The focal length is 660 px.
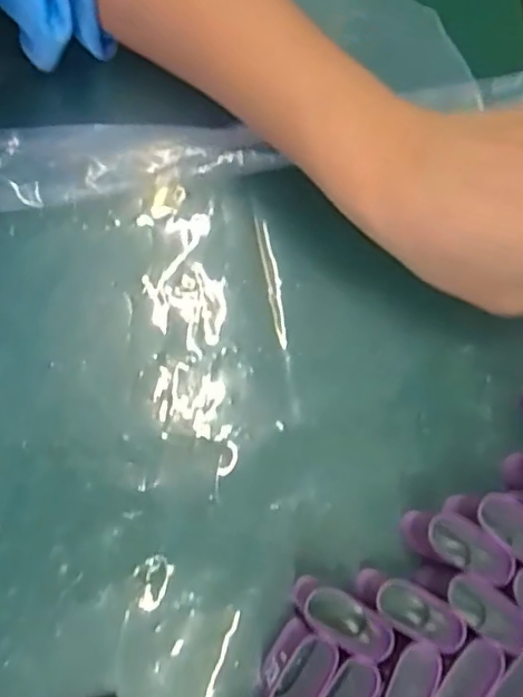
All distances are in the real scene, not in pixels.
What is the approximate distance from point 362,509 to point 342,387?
5.5cm

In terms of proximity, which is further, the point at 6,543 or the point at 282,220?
the point at 282,220

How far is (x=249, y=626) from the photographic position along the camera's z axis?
0.922 feet

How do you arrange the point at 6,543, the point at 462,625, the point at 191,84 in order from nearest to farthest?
the point at 462,625
the point at 6,543
the point at 191,84

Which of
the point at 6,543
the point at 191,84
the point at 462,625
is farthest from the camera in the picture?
the point at 191,84

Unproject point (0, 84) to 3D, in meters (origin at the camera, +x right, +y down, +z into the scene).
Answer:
(-0.124, -0.126, 0.312)

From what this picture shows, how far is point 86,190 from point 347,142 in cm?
12.5

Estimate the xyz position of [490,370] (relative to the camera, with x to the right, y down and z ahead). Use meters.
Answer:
(0.104, 0.010, 0.309)

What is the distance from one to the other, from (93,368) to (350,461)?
12.3 centimetres

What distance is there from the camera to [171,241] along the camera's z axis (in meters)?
0.31

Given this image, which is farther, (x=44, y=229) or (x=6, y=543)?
(x=44, y=229)

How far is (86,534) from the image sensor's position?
11.02 inches

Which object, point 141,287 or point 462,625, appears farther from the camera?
point 141,287

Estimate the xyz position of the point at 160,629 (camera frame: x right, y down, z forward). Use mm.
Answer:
(-43, 119, 277)

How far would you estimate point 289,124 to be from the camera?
0.27 metres

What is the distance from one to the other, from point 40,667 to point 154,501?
3.22 inches

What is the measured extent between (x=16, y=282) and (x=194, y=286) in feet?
0.28

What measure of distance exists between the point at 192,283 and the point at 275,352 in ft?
0.17

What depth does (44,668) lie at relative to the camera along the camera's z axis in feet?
0.89

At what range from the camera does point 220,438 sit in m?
0.30

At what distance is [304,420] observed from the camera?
300 mm

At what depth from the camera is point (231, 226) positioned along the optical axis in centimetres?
30.9

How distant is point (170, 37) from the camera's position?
28.1cm
